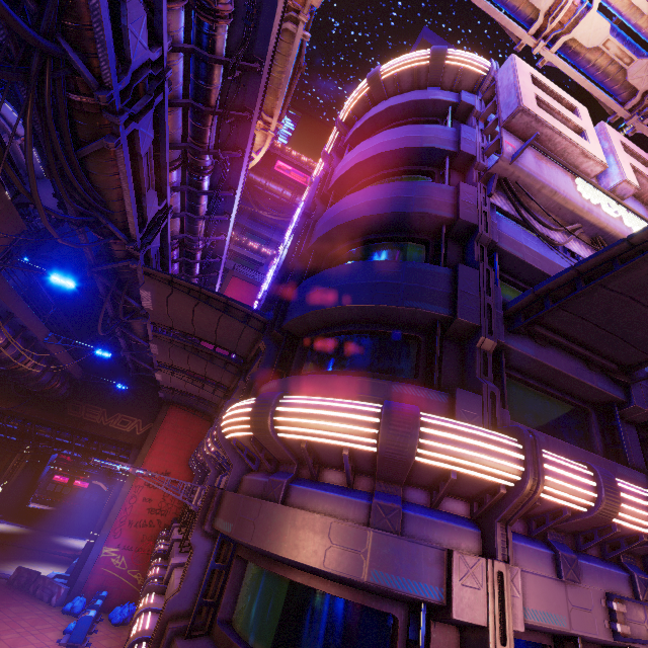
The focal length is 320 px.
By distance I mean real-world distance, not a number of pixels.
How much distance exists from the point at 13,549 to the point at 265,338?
34.5m

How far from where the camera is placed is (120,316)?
14.5 metres

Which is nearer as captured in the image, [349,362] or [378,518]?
[378,518]

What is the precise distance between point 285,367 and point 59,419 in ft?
80.8

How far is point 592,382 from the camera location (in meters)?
7.78

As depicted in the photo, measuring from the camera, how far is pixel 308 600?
5.08m

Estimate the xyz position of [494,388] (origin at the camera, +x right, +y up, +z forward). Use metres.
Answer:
(3.15, -1.19, 5.98)

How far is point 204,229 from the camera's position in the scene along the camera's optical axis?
16.4 meters

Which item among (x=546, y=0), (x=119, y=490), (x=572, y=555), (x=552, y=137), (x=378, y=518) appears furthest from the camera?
(x=119, y=490)

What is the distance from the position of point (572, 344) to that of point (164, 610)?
10149 millimetres

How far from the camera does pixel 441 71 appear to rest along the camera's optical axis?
38.8 feet

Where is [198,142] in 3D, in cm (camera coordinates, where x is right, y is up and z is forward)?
(-432, 628, 1120)

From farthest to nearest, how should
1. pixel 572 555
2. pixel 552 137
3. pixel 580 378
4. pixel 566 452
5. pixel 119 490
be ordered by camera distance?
pixel 119 490 → pixel 552 137 → pixel 580 378 → pixel 566 452 → pixel 572 555

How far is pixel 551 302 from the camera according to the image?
6.60 meters

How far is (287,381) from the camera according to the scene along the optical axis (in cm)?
696

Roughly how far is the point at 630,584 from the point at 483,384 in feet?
14.2

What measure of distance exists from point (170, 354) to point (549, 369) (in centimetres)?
1498

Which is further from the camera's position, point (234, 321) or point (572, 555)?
point (234, 321)

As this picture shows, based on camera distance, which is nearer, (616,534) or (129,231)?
(616,534)

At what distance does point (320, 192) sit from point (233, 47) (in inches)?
193

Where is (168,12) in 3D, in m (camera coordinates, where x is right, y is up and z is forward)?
(-3.79, 7.59, 7.90)

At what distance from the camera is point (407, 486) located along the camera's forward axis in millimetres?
5324

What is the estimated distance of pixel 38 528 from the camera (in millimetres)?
35250
